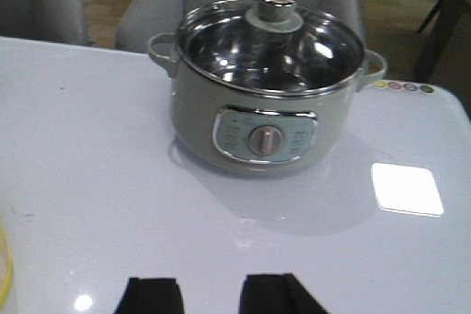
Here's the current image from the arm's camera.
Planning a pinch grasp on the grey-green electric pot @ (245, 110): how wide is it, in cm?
around 24.8 cm
